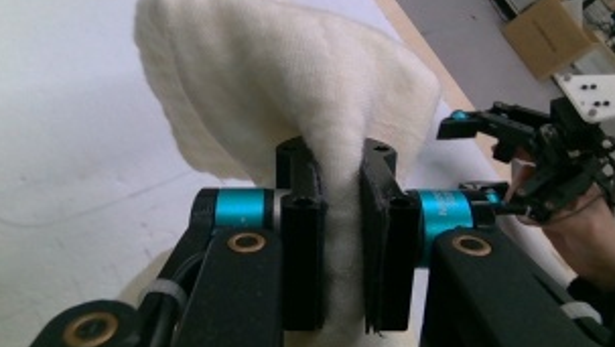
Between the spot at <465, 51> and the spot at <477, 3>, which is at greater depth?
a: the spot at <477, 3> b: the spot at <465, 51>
a: the spot at <477, 3>
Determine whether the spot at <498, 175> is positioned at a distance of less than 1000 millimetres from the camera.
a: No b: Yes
b: Yes
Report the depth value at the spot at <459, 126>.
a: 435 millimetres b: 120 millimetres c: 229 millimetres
a: 435 millimetres
